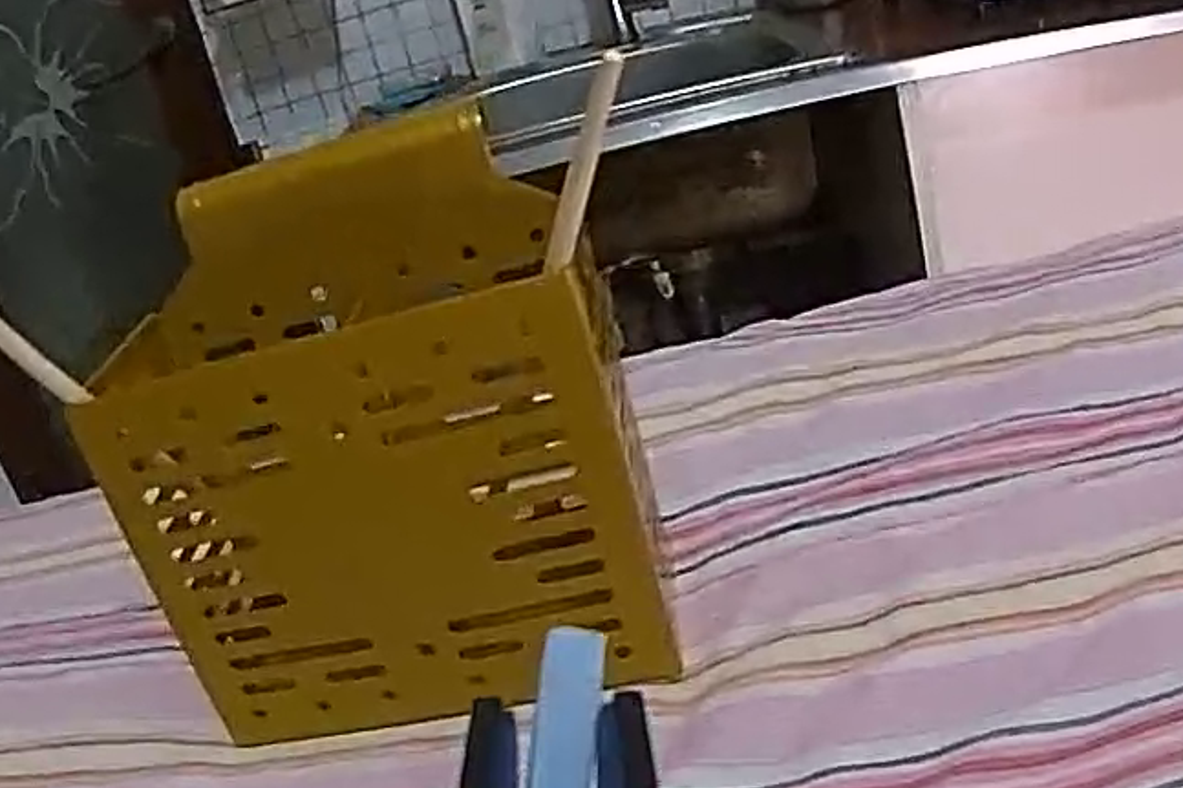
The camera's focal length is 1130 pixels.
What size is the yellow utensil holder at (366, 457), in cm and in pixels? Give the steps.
True size ≈ 18.1 cm
Edges: (293, 155), (420, 717)
Size in the image = √((420 - 293)² + (717 - 155)²) = 576 px
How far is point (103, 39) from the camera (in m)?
1.537
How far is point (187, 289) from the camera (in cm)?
36.2
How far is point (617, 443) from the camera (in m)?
0.301
